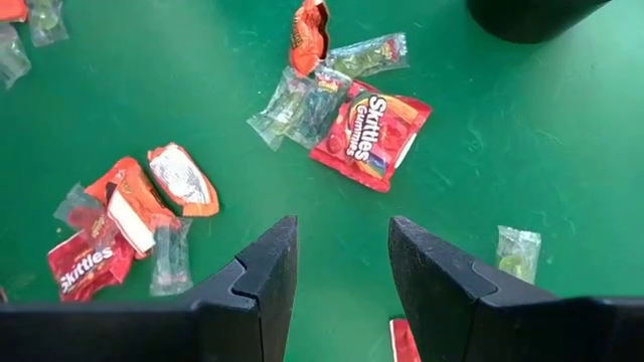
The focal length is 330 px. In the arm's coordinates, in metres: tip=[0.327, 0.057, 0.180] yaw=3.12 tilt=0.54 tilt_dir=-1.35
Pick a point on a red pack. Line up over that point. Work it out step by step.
Red pack: at (363, 149)
Going straight down, the gripper lands at: (362, 232)
Error right in the picture ≈ 0.001 m
Error up in the picture ≈ 0.071 m
Picture right, in the arm's axes = (cos(yaw), sin(yaw)) = (cos(3.12), sin(3.12)) = (-1.000, 0.022)
Picture up, in the arm's axes = (-sin(yaw), cos(yaw)) = (-0.022, -1.000)
Move = error right · picture right + error up · picture up = 0.001 · (-1.000, 0.022) + 0.071 · (-0.022, -1.000) = (-0.003, -0.071) m
Target = tip + move = (0.327, 0.057) + (-0.003, -0.071) = (0.324, -0.014) m
Length of the move = √((-0.003)² + (-0.071)²) = 0.071 m
Already lined up (within 0.02 m)? 0.071 ≥ 0.02, so no
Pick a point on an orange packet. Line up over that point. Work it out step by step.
Orange packet: at (309, 35)
Going straight down, the gripper lands at: (362, 232)
Error right in the picture ≈ -0.046 m
Error up in the picture ≈ 0.179 m
Picture right, in the arm's axes = (cos(yaw), sin(yaw)) = (cos(3.12), sin(3.12)) = (-1.000, 0.022)
Picture up, in the arm's axes = (-sin(yaw), cos(yaw)) = (-0.022, -1.000)
Move = error right · picture right + error up · picture up = -0.046 · (-1.000, 0.022) + 0.179 · (-0.022, -1.000) = (0.042, -0.180) m
Target = tip + move = (0.327, 0.057) + (0.042, -0.180) = (0.369, -0.123) m
Length of the move = √(0.042² + (-0.180)²) = 0.185 m
Already lined up (within 0.02 m)? 0.185 ≥ 0.02, so no
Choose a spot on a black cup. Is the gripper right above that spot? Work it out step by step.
Black cup: at (526, 21)
Going straight down, the gripper lands at: (362, 232)
Error right in the picture ≈ 0.141 m
Error up in the picture ≈ 0.177 m
Picture right, in the arm's axes = (cos(yaw), sin(yaw)) = (cos(3.12), sin(3.12)) = (-1.000, 0.022)
Picture up, in the arm's axes = (-sin(yaw), cos(yaw)) = (-0.022, -1.000)
Move = error right · picture right + error up · picture up = 0.141 · (-1.000, 0.022) + 0.177 · (-0.022, -1.000) = (-0.145, -0.174) m
Target = tip + move = (0.327, 0.057) + (-0.145, -0.174) = (0.182, -0.117) m
Length of the move = √((-0.145)² + (-0.174)²) = 0.226 m
Lined up (within 0.02 m)? 0.226 ≥ 0.02, so no
